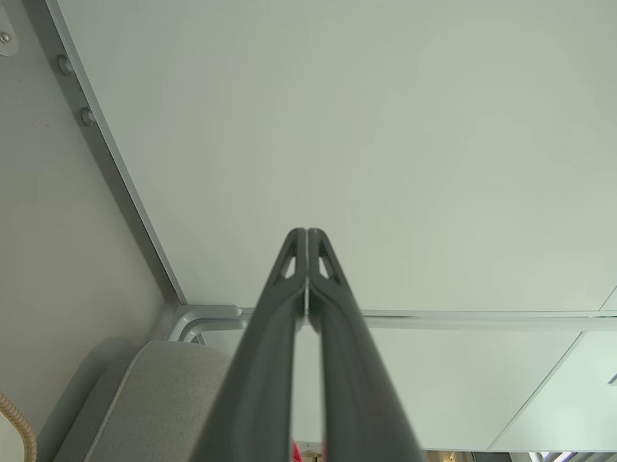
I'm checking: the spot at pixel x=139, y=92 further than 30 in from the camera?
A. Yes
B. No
B
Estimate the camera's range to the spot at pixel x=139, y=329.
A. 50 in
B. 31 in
B
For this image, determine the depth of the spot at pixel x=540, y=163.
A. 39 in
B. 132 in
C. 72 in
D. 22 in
D
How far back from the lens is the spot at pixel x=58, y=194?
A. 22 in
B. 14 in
A
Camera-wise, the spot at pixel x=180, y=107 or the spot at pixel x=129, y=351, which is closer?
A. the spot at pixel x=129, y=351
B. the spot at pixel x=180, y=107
B
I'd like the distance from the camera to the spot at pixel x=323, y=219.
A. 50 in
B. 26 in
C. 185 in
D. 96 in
B
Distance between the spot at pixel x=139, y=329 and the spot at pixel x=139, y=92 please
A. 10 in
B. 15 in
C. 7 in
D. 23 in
D
